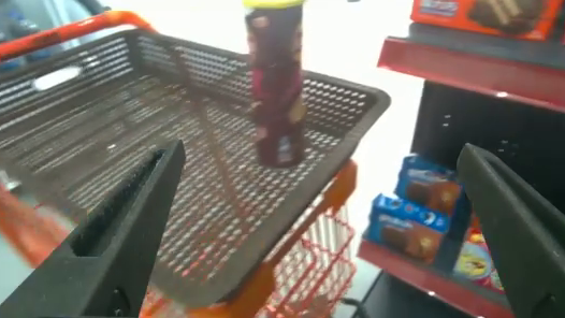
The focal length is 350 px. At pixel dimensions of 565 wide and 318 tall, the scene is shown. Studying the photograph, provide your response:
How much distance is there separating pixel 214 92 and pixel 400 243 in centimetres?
43.5

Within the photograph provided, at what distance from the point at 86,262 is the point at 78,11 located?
4.896 ft

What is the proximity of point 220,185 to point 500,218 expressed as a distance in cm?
38.1

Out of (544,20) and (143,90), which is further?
(143,90)

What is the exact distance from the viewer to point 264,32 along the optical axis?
355mm

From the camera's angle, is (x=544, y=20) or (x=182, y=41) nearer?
(x=544, y=20)

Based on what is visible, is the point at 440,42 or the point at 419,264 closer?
the point at 440,42

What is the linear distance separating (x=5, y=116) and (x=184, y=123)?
267mm

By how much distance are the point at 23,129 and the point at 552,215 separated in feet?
2.181

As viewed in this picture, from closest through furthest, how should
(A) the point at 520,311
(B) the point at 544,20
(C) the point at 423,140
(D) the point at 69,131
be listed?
(A) the point at 520,311 < (B) the point at 544,20 < (D) the point at 69,131 < (C) the point at 423,140

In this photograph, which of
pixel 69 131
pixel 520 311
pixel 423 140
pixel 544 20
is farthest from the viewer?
pixel 423 140

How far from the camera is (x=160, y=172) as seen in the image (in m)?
0.110

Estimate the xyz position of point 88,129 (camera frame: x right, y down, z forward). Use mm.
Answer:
(-294, -44, 555)

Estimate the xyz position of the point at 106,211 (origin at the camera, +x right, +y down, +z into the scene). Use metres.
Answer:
(-0.046, 0.014, 0.095)

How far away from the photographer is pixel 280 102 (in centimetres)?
40.0

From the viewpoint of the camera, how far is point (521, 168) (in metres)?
0.640

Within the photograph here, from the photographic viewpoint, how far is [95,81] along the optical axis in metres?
0.635

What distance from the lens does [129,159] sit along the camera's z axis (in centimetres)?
49.7

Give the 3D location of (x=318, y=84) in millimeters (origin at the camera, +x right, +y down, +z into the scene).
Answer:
(50, -102, 497)

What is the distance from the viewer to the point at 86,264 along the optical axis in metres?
0.078

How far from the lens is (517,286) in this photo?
0.093 meters

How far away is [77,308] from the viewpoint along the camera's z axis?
0.226 feet

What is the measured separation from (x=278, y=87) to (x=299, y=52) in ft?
0.138
